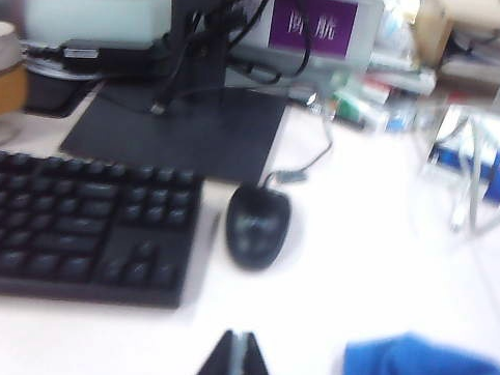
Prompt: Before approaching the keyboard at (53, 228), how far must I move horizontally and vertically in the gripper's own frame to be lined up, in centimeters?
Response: left 18.2, down 16.4

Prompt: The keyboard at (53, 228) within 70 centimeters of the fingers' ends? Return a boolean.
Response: true

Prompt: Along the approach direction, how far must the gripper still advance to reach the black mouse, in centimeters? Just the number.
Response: 29.3

